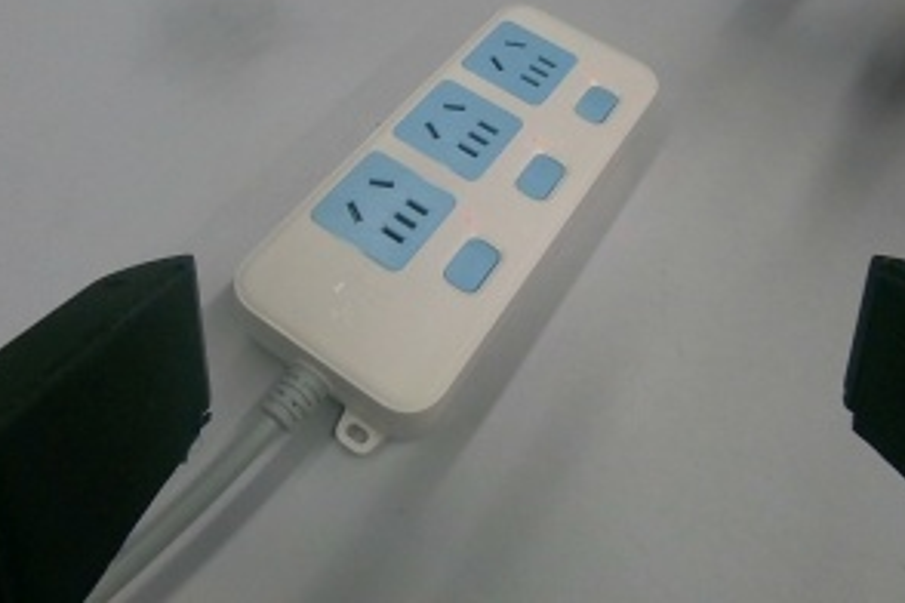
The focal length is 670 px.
| the power strip located at 380,284 depth (from camera) | 0.196 m |
| required jaw opening for the power strip located at 380,284 | 0.074 m |
| spatial distance the blue switch located at 475,259 to the power strip located at 380,284 | 0.030 m |
| the blue switch located at 475,259 depth from viewpoint | 0.204 m |
